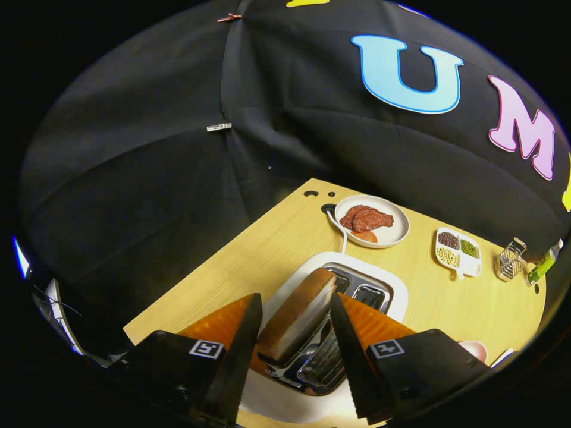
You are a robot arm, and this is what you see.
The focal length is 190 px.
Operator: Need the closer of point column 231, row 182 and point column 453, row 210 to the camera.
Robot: Point column 453, row 210
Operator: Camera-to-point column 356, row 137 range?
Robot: Approximately 53 cm
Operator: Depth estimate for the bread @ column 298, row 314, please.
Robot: Approximately 11 cm
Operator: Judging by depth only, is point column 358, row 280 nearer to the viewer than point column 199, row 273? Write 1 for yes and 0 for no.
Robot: 1
